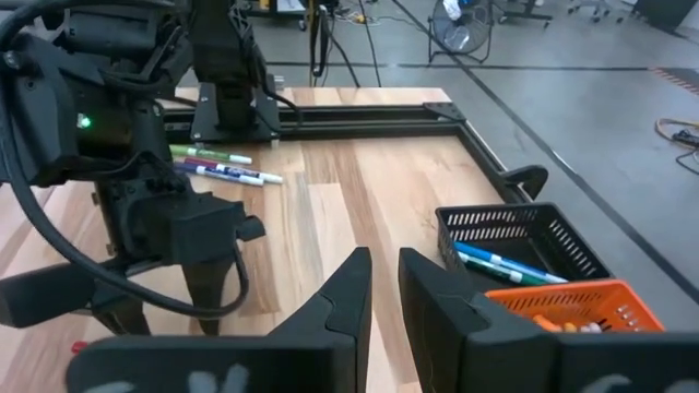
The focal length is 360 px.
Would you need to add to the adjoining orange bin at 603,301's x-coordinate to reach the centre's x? no
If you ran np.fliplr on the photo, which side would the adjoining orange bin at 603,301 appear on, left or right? left
